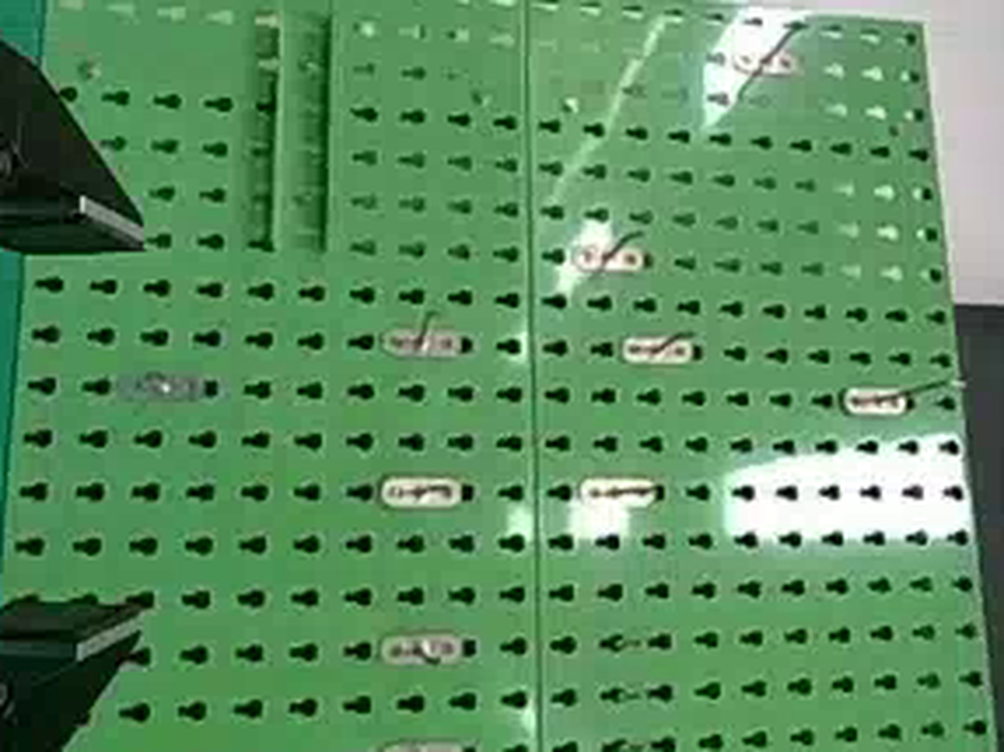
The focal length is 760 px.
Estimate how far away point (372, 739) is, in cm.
78.1
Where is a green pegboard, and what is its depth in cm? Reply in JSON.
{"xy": [358, 456], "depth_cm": 82.1}
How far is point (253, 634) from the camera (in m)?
0.778
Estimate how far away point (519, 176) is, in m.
0.898
